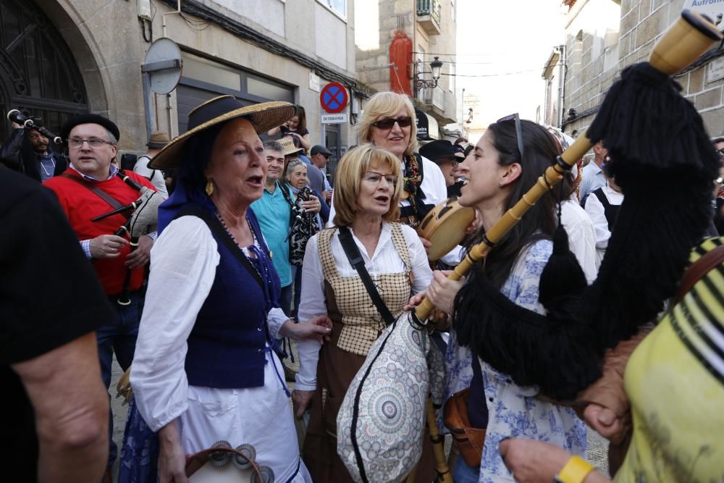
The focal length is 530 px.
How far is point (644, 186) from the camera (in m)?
0.837
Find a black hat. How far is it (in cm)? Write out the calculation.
Position in the image: (89, 121)
Opposite edges: (63, 124), (117, 126)
Size in the image = √((117 − 63)² + (126 − 124)²) = 54 px
True size ≈ 24.1 cm
Depth = focal length × true size ÷ size in the image = 530 × 24.1 ÷ 54 = 236.5 cm
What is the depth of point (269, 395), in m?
1.394
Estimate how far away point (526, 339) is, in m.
0.982
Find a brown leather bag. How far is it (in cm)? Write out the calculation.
Position in the image: (463, 429)
Opposite edges: (452, 395), (476, 467)
Size in the image = √((476 − 452)² + (467 − 395)²) = 76 px
True size ≈ 18.1 cm
Depth = focal length × true size ÷ size in the image = 530 × 18.1 ÷ 76 = 126.2 cm
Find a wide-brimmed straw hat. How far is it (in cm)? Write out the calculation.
Position in the image: (219, 116)
Opposite edges: (148, 164), (293, 104)
Size in the image = √((293 − 148)² + (164 − 104)²) = 157 px
True size ≈ 42.5 cm
Depth = focal length × true size ÷ size in the image = 530 × 42.5 ÷ 157 = 143.5 cm
